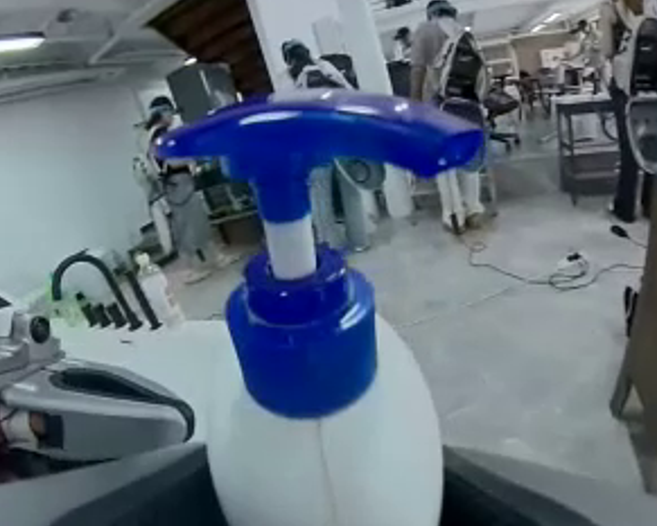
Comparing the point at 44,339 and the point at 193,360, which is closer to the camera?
the point at 44,339

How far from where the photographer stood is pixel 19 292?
301.7 centimetres

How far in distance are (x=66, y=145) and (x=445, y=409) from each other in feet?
16.490

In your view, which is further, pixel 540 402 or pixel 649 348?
pixel 540 402

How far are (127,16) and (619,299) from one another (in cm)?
480.7

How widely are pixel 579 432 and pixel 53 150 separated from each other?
538.3 cm

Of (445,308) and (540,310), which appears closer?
(540,310)

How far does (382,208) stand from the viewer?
311.4 centimetres

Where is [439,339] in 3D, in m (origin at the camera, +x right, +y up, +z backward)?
(0.486, -0.335, -1.431)

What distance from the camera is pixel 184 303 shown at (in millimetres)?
2617

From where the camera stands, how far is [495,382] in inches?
44.31

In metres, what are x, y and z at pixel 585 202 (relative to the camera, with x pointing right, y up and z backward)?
(1.955, 0.489, -2.222)

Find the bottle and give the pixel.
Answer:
(321, 468)

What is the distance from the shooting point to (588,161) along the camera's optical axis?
2179mm

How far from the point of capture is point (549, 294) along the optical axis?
1.459 meters

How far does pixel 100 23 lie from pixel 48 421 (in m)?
4.761

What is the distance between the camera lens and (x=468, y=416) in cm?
103.4

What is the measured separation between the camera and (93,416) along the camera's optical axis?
0.160 m
